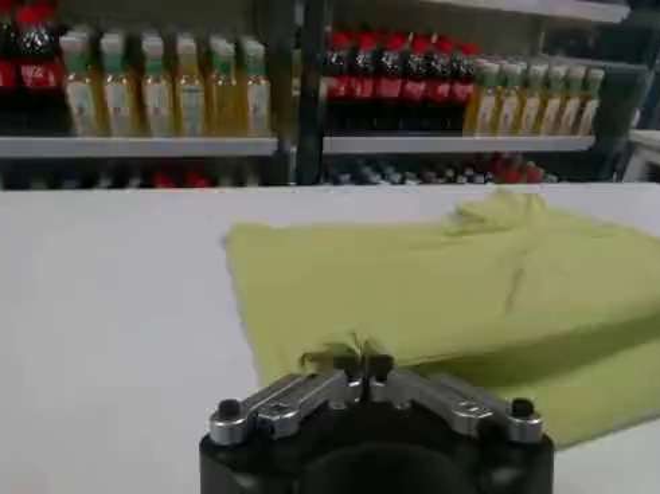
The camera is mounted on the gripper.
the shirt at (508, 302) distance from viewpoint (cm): 38
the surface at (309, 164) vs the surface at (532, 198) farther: surface at (309, 164)
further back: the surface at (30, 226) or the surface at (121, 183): surface at (121, 183)
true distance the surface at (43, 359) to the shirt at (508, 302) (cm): 35
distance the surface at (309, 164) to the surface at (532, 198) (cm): 52
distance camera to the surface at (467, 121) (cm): 123
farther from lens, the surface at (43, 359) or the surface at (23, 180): surface at (23, 180)
